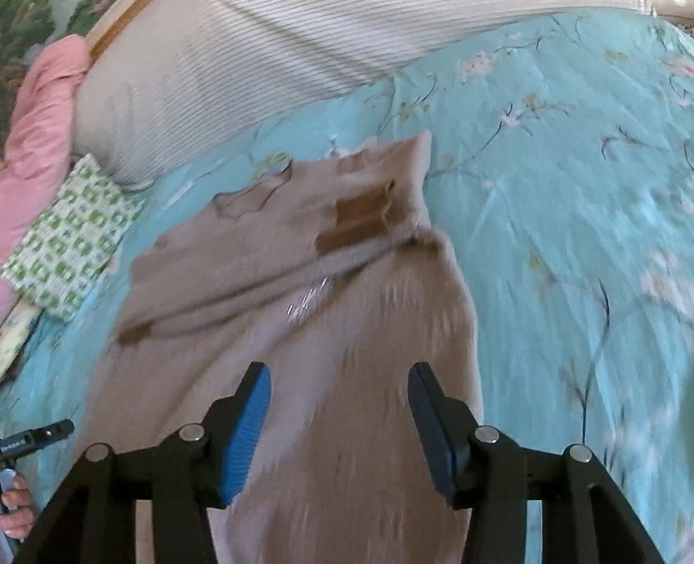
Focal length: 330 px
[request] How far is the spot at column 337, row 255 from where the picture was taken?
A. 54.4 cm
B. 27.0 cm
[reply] B
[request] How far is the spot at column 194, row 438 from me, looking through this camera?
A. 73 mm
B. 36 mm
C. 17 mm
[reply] A
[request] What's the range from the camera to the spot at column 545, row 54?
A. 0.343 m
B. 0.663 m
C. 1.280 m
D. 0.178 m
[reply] A
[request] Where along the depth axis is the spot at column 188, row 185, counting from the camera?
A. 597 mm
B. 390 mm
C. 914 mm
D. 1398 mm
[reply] A
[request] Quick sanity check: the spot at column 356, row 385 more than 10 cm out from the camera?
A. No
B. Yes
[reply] B
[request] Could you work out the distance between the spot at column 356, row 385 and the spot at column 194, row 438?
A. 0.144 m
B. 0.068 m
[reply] A
